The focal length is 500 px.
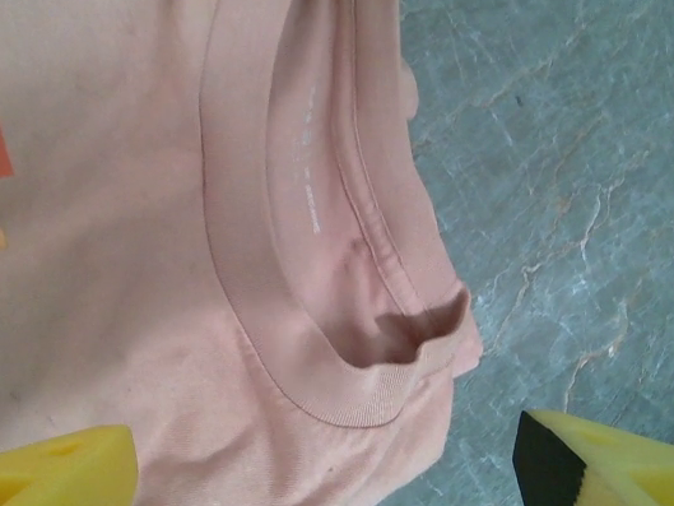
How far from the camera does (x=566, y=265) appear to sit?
0.280 metres

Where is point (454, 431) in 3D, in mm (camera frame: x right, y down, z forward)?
(56, 85, 241)

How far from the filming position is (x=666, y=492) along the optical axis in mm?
69

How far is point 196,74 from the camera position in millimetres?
166

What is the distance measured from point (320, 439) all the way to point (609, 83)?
26.7cm

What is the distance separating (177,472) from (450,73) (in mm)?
210

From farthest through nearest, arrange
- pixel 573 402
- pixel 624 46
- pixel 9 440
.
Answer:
pixel 624 46, pixel 573 402, pixel 9 440

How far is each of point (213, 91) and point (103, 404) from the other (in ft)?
0.349

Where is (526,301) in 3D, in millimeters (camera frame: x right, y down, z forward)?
(99, 25, 265)

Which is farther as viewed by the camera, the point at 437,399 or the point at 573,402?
the point at 573,402

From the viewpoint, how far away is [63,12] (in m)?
0.141

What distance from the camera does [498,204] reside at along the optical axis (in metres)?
0.258

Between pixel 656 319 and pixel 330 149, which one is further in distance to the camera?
pixel 656 319

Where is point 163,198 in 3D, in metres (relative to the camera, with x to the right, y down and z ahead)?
(-0.056, -0.018, 0.160)

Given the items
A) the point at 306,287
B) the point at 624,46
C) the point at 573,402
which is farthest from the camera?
the point at 624,46

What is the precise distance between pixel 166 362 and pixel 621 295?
26.5 centimetres

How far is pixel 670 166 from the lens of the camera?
329 millimetres

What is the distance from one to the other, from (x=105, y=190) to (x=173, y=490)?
3.89 inches

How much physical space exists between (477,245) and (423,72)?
0.088m

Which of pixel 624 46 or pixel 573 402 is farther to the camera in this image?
pixel 624 46

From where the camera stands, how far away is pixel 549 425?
83 mm

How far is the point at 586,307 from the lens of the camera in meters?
0.287

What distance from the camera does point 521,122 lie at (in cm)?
26.8
